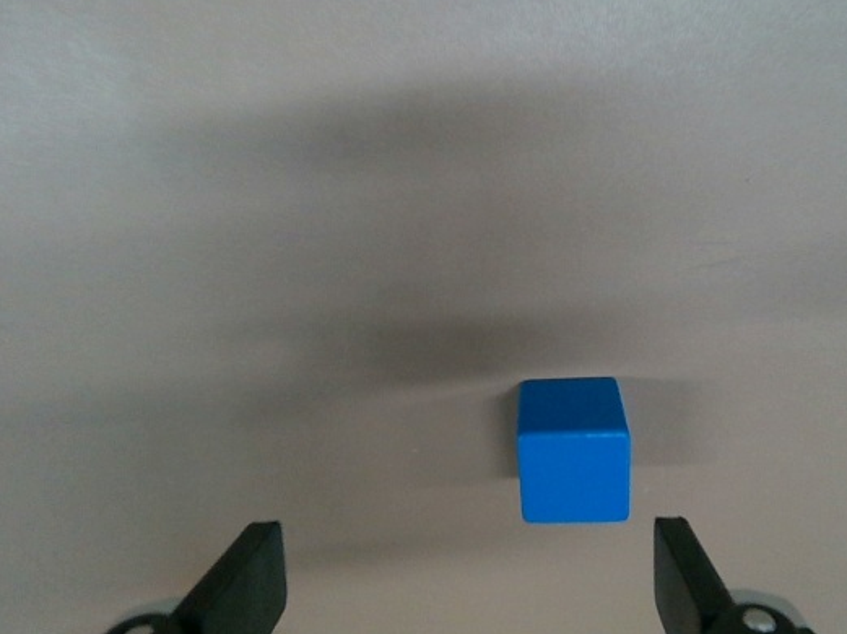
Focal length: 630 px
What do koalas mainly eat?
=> Eucalyptus leaves.
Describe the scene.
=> A blue cube sits on a plain, greyish-beige surface with soft shadows around it. Two dark gripper fingers reach in from the bottom edge of the photo.
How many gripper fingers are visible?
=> There are two gripper fingers visible.
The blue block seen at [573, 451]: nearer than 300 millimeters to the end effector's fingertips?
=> yes
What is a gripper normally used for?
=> Grasping and moving objects.
